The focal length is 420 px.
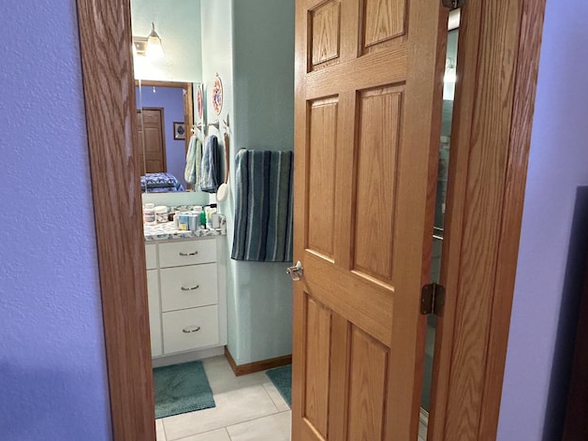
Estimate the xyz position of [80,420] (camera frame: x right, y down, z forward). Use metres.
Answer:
(-0.38, 0.36, 0.74)

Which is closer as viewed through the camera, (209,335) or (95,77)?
(95,77)

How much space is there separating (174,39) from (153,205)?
1139 mm

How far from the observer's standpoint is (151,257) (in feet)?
8.19

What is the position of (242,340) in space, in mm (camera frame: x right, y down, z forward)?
(-320, 739, 2579)

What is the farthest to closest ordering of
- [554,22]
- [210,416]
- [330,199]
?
[210,416]
[330,199]
[554,22]

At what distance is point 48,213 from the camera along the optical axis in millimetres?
665

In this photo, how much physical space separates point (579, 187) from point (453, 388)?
64 centimetres

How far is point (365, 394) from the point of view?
55.0 inches

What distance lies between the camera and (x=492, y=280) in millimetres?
1027

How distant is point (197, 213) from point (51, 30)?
2133 mm

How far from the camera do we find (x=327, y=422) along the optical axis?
1621 mm

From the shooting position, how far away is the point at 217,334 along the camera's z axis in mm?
2740

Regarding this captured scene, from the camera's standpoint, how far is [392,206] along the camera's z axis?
1.22 meters

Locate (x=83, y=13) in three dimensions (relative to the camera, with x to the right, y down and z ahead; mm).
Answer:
(-318, -313, 634)

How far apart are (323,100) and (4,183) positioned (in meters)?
1.10

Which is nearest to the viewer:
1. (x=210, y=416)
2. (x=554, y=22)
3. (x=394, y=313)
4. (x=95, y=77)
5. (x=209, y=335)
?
(x=95, y=77)

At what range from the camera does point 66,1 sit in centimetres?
63

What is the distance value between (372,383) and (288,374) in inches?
53.1

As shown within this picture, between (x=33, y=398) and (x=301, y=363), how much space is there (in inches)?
47.8

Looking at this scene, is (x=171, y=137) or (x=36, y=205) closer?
(x=36, y=205)

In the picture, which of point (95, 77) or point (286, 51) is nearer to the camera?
point (95, 77)

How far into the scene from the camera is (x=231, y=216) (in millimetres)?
2536
